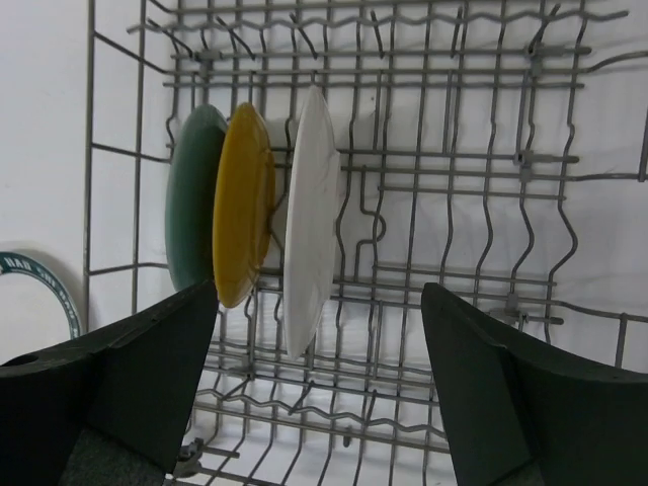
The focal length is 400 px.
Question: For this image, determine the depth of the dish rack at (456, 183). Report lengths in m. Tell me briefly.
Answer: The dish rack at (456, 183) sits 0.333 m from the camera.

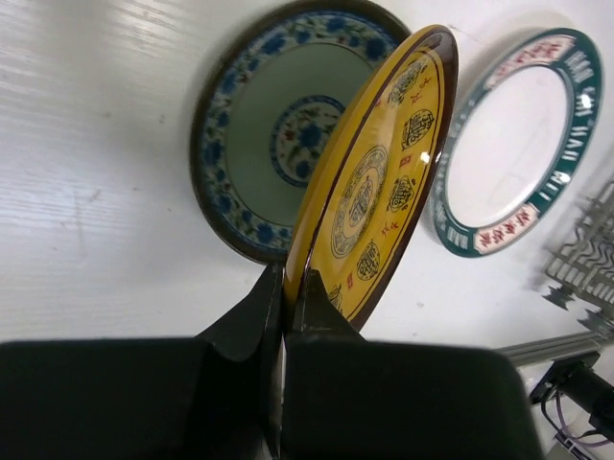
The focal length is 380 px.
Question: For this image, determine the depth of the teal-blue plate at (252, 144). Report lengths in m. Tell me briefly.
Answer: The teal-blue plate at (252, 144) sits 0.200 m from the camera.

